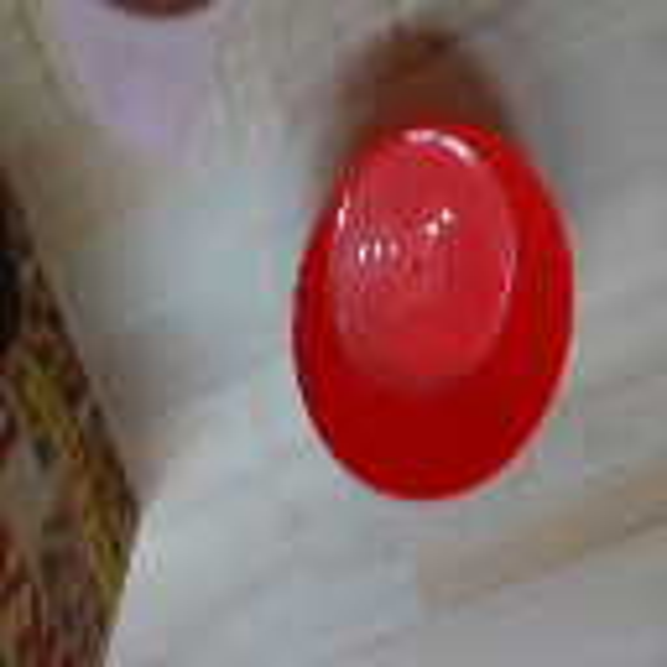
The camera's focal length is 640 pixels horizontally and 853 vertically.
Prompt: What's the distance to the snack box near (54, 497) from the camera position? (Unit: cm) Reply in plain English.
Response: Estimated at 26.7 cm.

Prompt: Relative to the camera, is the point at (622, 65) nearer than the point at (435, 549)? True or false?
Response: True

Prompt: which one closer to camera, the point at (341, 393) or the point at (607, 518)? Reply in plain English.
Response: The point at (341, 393) is the nearer one.

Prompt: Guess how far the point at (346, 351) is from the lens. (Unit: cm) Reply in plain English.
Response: Looks like 30.2 cm.

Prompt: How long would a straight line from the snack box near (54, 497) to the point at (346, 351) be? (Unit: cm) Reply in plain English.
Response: Close to 13.3 cm.

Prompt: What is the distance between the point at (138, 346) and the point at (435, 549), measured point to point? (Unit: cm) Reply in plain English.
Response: About 17.3 cm, straight-line.

